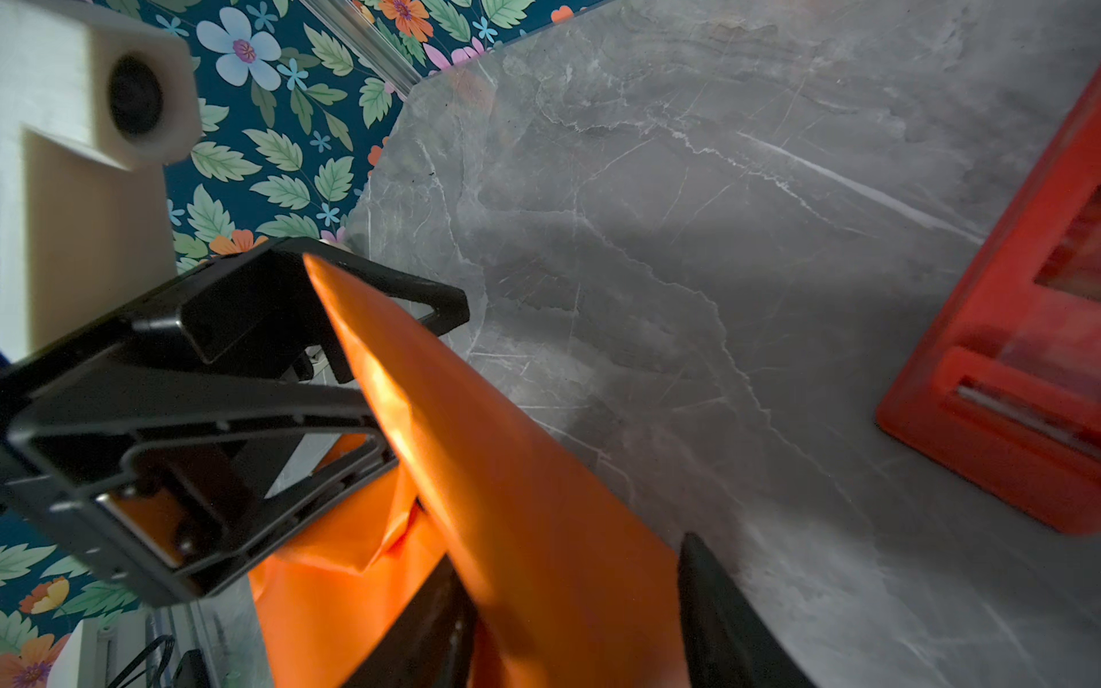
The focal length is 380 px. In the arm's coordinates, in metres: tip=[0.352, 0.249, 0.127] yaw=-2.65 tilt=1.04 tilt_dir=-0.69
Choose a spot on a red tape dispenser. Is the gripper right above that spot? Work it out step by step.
Red tape dispenser: at (992, 402)
Spot straight below the gripper: (570, 554)
Gap right in the picture: about 0.099 m
Gap up in the picture: about 0.034 m
Picture right, in the arm's axes = (cos(yaw), sin(yaw)) = (cos(-2.65), sin(-2.65)) = (-0.882, -0.472)
Picture up, in the arm's axes = (-sin(yaw), cos(yaw)) = (0.472, -0.882)
Move = gap right * picture right + gap up * picture up = 0.099 * (-0.882, -0.472) + 0.034 * (0.472, -0.882) = (-0.071, -0.077) m
Target = tip + move = (0.352, 0.249) + (-0.071, -0.077) = (0.281, 0.172) m
Length of the move = sqrt((-0.071)^2 + (-0.077)^2) = 0.105 m
Lined up (within 0.02 m)? 0.105 >= 0.02, so no
